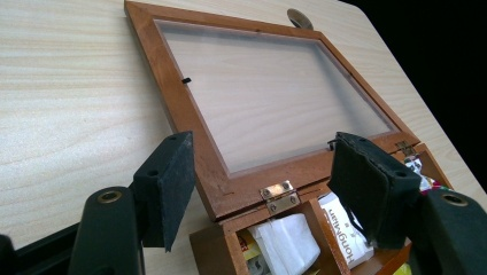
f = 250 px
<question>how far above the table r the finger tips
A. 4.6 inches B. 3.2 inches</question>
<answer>B</answer>
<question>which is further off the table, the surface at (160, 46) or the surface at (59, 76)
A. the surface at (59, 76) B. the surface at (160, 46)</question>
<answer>B</answer>
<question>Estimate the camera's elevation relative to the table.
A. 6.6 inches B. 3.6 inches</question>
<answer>A</answer>
